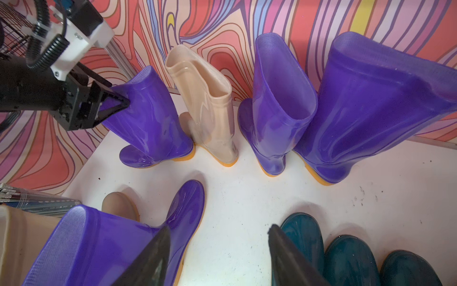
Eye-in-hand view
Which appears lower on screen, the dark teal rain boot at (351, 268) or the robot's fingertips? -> the dark teal rain boot at (351, 268)
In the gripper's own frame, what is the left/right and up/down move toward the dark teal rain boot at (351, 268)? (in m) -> right by 0.22 m / down by 0.21 m
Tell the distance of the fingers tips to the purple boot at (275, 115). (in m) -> 0.15 m
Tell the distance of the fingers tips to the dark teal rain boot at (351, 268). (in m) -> 0.32 m
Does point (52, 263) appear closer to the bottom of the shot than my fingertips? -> yes
